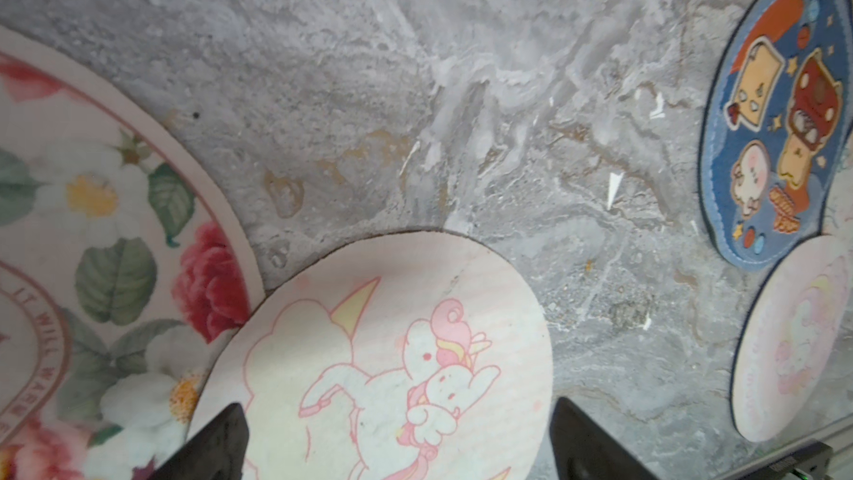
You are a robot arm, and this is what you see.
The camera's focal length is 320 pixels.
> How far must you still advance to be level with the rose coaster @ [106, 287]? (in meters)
Estimated 0.019m.
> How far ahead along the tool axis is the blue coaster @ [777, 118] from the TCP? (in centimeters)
16.1cm forward.
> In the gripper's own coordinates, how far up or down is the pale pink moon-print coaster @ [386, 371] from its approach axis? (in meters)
Move the gripper 0.028m down.
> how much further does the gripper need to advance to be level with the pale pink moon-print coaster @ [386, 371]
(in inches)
The pale pink moon-print coaster @ [386, 371]: 1.5in.
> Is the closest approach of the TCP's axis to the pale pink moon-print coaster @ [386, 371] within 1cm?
no
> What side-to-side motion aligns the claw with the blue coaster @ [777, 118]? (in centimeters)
25.4cm to the right or so.
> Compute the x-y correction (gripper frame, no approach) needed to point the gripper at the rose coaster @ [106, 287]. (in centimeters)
The gripper should go 9.1cm to the left and 2.8cm up.
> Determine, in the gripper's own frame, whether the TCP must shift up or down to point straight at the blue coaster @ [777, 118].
Shift up.
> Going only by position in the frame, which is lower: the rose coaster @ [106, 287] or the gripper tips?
In the frame, the gripper tips appear lower than the rose coaster @ [106, 287].
